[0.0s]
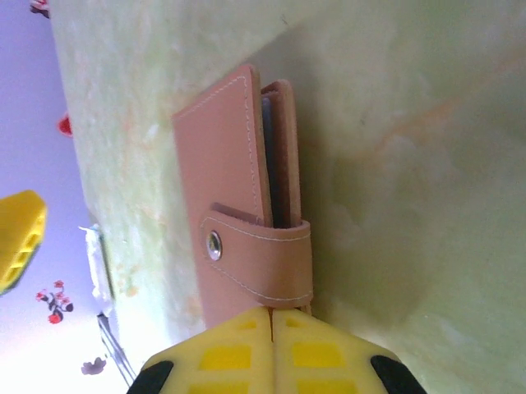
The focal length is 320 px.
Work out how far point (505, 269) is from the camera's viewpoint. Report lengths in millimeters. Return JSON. {"answer_mm": 66}
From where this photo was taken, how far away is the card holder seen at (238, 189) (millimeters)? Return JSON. {"answer_mm": 99}
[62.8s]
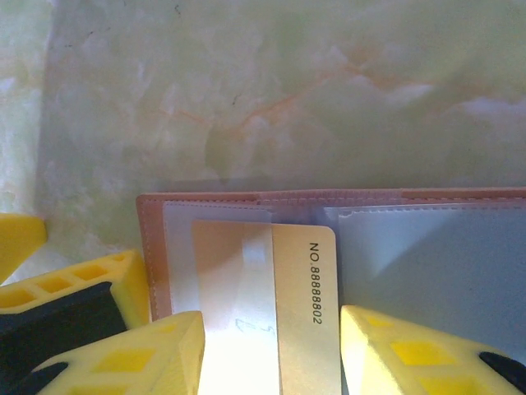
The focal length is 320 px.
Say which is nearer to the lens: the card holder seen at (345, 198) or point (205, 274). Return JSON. {"answer": "card holder seen at (345, 198)"}
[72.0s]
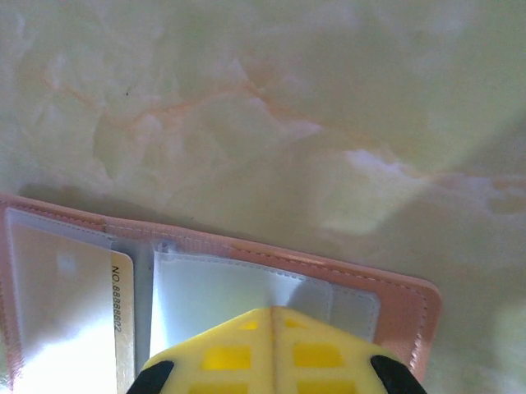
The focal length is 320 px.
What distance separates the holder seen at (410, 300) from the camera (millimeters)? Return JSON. {"answer_mm": 83}
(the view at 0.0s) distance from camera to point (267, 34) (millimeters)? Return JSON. {"answer_mm": 108}
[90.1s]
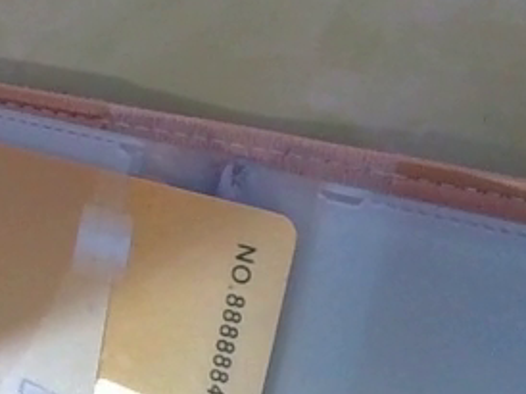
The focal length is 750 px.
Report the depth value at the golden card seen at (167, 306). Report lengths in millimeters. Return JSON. {"answer_mm": 116}
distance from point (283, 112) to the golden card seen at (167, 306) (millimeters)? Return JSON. {"answer_mm": 35}
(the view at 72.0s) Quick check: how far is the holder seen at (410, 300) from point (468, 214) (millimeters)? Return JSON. {"answer_mm": 26}
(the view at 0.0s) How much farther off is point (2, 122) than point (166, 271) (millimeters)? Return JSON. {"answer_mm": 222}
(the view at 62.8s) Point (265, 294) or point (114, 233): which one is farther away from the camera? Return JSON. {"answer": "point (114, 233)"}
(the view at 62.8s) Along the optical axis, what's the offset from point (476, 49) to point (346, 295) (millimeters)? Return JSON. {"answer_mm": 24}
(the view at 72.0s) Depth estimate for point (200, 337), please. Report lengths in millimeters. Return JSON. {"answer_mm": 73}
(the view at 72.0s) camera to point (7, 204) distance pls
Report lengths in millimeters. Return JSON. {"answer_mm": 115}
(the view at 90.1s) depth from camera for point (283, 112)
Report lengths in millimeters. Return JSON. {"answer_mm": 112}
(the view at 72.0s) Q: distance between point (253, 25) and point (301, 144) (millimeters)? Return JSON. {"answer_mm": 34}
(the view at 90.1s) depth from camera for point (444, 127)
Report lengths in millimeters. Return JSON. {"answer_mm": 107}
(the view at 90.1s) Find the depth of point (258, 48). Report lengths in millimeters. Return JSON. {"answer_mm": 112}
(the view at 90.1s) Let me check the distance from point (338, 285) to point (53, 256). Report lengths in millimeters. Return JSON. {"answer_mm": 47}
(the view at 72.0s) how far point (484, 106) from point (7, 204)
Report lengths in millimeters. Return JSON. {"answer_mm": 152}
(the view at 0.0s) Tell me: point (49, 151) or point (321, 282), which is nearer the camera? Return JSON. {"answer": "point (321, 282)"}
